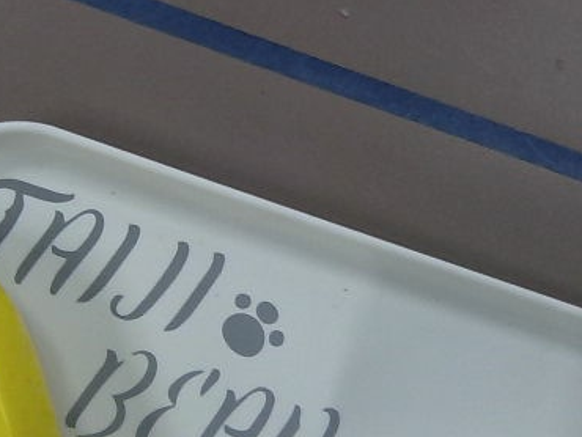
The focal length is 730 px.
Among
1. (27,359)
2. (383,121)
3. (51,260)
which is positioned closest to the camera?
(27,359)

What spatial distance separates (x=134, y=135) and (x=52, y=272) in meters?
0.05

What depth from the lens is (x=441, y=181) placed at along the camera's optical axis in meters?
0.25

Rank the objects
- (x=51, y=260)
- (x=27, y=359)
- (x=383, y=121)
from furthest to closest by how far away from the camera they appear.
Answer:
(x=383, y=121)
(x=51, y=260)
(x=27, y=359)

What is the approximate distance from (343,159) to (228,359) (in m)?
0.07

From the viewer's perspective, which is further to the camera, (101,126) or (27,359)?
(101,126)

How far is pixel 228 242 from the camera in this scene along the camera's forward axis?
234mm

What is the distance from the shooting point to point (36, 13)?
0.764 feet

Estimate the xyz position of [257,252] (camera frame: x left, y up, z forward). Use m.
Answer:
(0.011, -0.011, 0.235)

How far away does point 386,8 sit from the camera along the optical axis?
0.25 metres

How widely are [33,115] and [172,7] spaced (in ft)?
0.19

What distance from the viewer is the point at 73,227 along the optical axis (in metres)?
0.23

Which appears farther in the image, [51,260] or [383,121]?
[383,121]

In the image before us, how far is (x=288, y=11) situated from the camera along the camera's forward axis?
0.25 m

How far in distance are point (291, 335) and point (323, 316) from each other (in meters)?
0.01

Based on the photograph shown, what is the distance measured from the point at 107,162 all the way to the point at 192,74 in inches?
1.63

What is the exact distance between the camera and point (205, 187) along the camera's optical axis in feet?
0.74

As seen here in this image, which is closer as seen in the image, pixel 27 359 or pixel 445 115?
pixel 27 359

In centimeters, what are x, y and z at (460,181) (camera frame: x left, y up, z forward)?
(-5.7, 1.3, 25.0)

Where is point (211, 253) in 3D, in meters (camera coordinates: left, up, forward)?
(0.025, -0.011, 0.233)

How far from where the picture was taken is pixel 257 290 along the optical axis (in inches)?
9.22

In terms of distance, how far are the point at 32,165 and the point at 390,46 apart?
0.411 feet

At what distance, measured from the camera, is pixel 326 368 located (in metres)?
0.23
